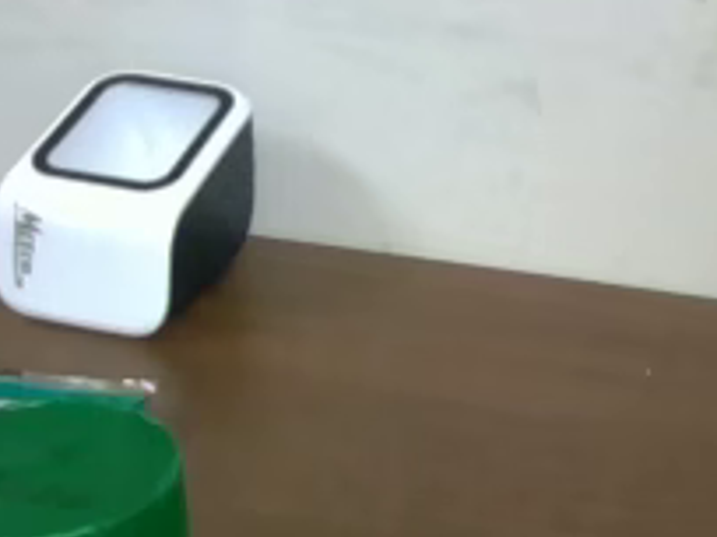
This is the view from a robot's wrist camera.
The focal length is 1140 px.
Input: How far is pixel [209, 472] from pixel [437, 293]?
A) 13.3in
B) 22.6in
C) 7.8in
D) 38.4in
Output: C
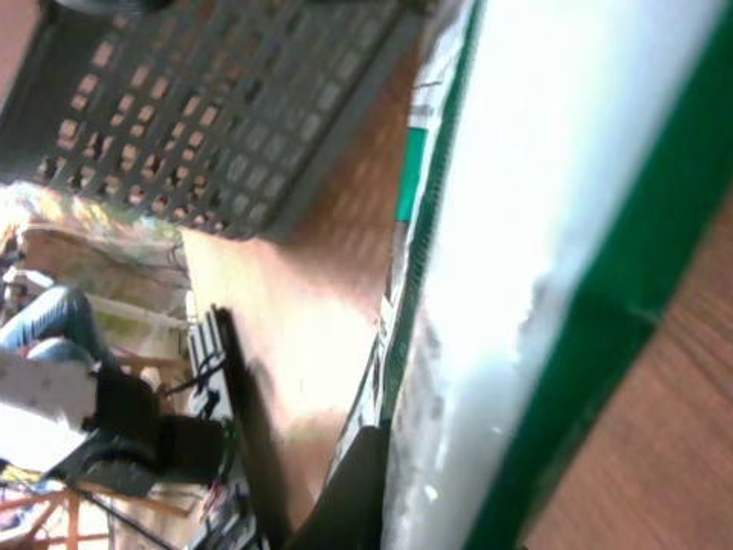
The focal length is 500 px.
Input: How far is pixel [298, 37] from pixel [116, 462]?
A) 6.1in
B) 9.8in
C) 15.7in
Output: C
